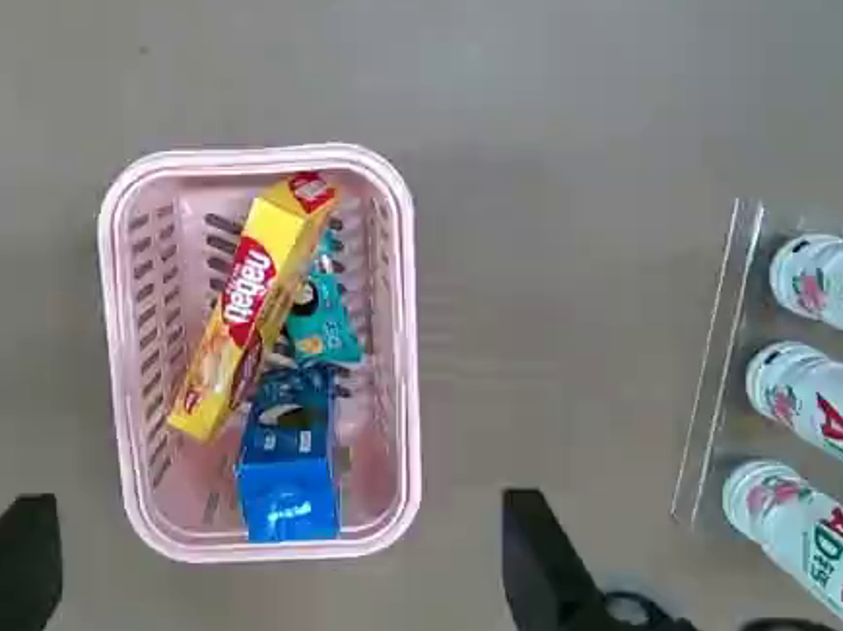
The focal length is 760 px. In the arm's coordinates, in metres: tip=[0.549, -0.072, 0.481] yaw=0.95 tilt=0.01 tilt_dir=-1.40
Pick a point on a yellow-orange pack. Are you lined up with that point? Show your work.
Yellow-orange pack: at (284, 224)
Going straight down, the gripper lands at: (324, 231)
Offset right in the image ≈ -0.024 m
Offset up in the image ≈ 0.017 m
Image right, in the arm's axes = (cos(yaw), sin(yaw)) = (cos(0.95), sin(0.95)) = (0.582, 0.813)
Image up, in the arm's axes = (-sin(yaw), cos(yaw)) = (-0.813, 0.582)
Move = offset right × image right + offset up × image up = -0.024 × (0.582, 0.813) + 0.017 × (-0.813, 0.582) = (-0.028, -0.010) m
New position = tip + move = (0.549, -0.072) + (-0.028, -0.010) = (0.521, -0.082) m
Length of the move = √((-0.028)² + (-0.010)²) = 0.030 m
Lined up (within 0.02 m)? 0.030 ≥ 0.02, so no
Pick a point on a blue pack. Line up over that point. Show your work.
Blue pack: at (284, 466)
Going straight down, the gripper lands at: (324, 231)
Offset right in the image ≈ -0.023 m
Offset up in the image ≈ -0.131 m
Image right, in the arm's axes = (cos(yaw), sin(yaw)) = (cos(0.95), sin(0.95)) = (0.582, 0.813)
Image up, in the arm's axes = (-sin(yaw), cos(yaw)) = (-0.813, 0.582)
Move = offset right × image right + offset up × image up = -0.023 × (0.582, 0.813) + (-0.131) × (-0.813, 0.582) = (0.093, -0.095) m
New position = tip + move = (0.549, -0.072) + (0.093, -0.095) = (0.642, -0.167) m
Length of the move = √(0.093² + (-0.095)²) = 0.133 m
Lined up before moving (within 0.02 m)? 0.133 ≥ 0.02, so no
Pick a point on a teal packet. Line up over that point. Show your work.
Teal packet: at (319, 331)
Going straight down, the gripper lands at: (324, 231)
Offset right in the image ≈ -0.005 m
Offset up in the image ≈ -0.080 m
Image right, in the arm's axes = (cos(yaw), sin(yaw)) = (cos(0.95), sin(0.95)) = (0.582, 0.813)
Image up, in the arm's axes = (-sin(yaw), cos(yaw)) = (-0.813, 0.582)
Move = offset right × image right + offset up × image up = -0.005 × (0.582, 0.813) + (-0.080) × (-0.813, 0.582) = (0.062, -0.051) m
New position = tip + move = (0.549, -0.072) + (0.062, -0.051) = (0.611, -0.123) m
Length of the move = √(0.062² + (-0.051)²) = 0.080 m
Lined up before moving (within 0.02 m)? 0.080 ≥ 0.02, so no
